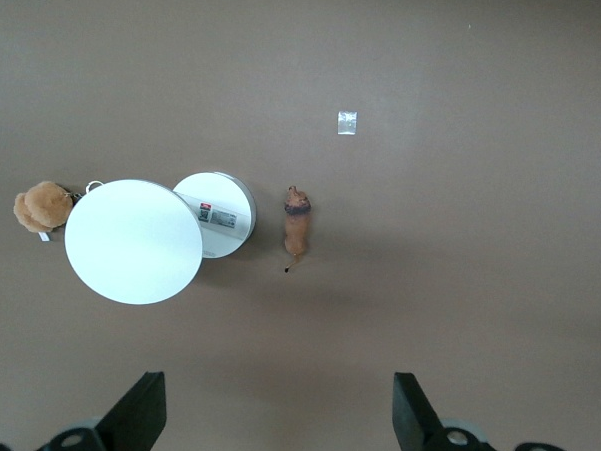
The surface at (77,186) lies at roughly 565 mm from the camera.
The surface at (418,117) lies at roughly 517 mm from the camera.
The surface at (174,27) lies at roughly 517 mm from the camera.
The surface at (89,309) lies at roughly 599 mm from the camera.
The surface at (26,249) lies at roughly 588 mm from the camera.
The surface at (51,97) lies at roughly 544 mm from the camera.
